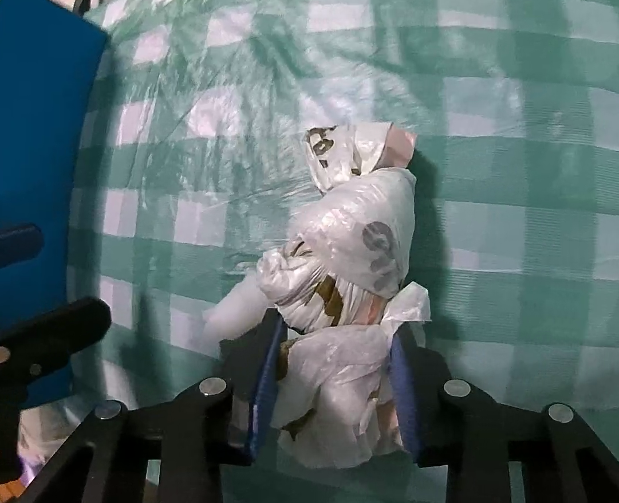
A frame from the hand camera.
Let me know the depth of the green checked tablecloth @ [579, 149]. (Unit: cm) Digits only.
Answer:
11.8
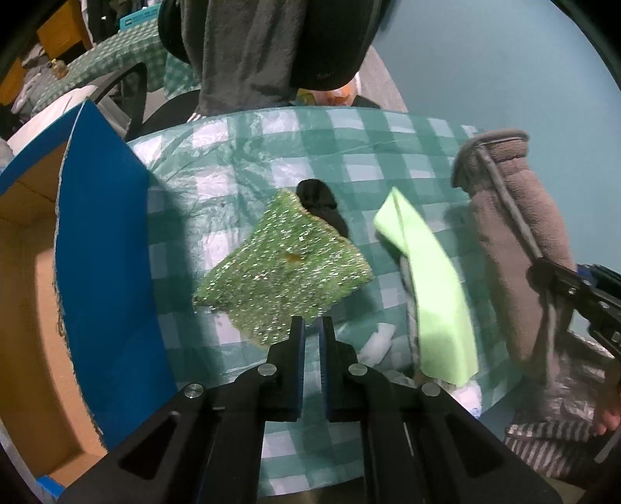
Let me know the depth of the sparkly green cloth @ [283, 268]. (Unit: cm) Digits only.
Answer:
14.5
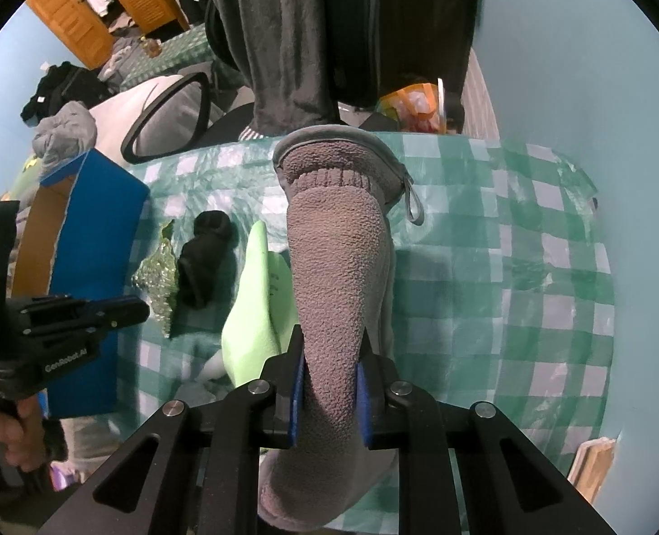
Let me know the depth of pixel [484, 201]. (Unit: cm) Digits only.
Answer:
22.4
